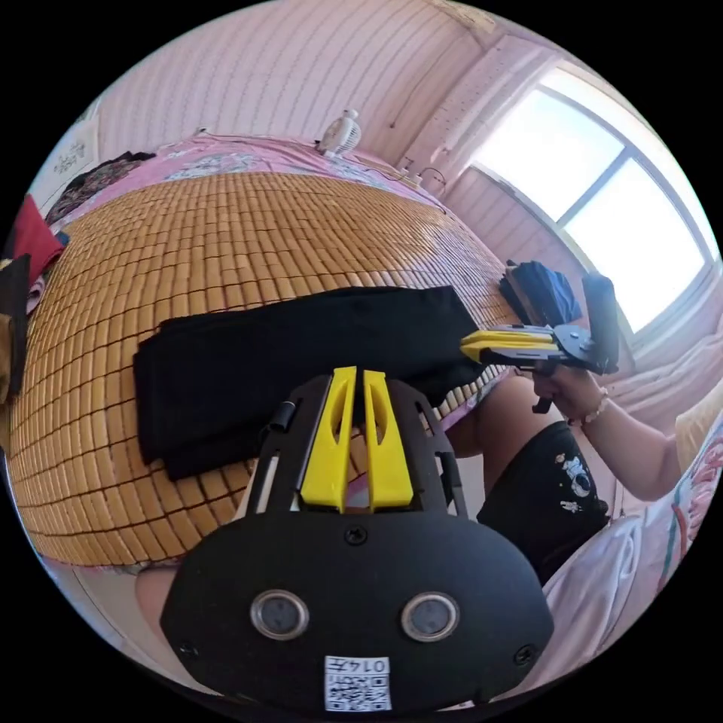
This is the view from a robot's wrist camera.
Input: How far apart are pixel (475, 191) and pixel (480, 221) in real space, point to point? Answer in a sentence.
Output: Taking depth into account, pixel (475, 191) and pixel (480, 221) are 0.278 metres apart.
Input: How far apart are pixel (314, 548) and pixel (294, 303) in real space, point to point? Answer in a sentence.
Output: Taking depth into account, pixel (314, 548) and pixel (294, 303) are 0.261 metres apart.
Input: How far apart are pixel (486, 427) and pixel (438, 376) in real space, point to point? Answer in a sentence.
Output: Taking depth into account, pixel (486, 427) and pixel (438, 376) are 0.193 metres apart.
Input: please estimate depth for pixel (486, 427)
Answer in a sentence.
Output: The distance between the camera and pixel (486, 427) comes out to 0.377 metres.
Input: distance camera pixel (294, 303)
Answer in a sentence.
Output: From the viewpoint of this photo, pixel (294, 303) is 0.256 metres away.
